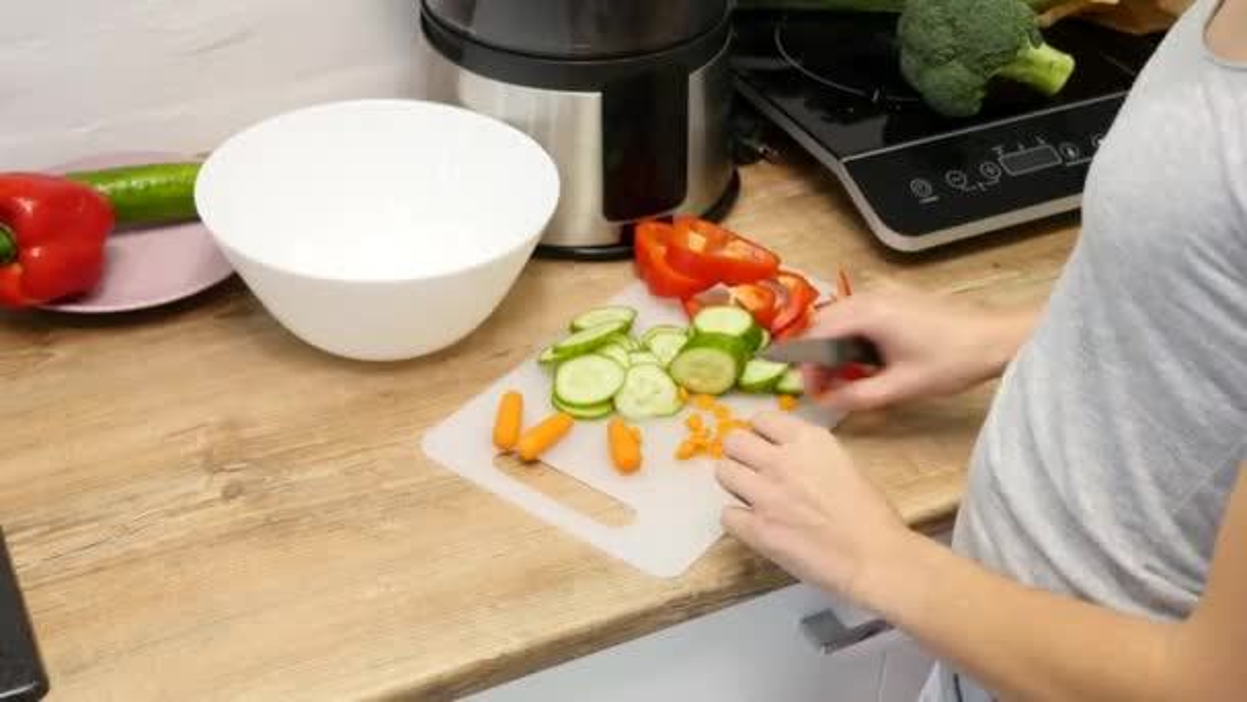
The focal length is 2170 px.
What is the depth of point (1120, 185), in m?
1.254
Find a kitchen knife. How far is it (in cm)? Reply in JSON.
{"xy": [823, 352], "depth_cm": 153.8}
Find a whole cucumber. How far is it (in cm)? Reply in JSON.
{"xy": [146, 191], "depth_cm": 165.9}
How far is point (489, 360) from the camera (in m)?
1.604
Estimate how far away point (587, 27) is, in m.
1.602
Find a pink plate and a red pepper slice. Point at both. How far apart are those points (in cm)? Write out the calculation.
Pink plate: pixel (148, 255), depth ≈ 166.5 cm
Red pepper slice: pixel (718, 253), depth ≈ 165.2 cm
Difference across the image ≈ 43.8 cm
Depth difference = 166.5 - 165.2 = 1.3 cm
Distance = √(difference across the image² + depth difference²) = √(43.8² + 1.3²) = 43.8 cm
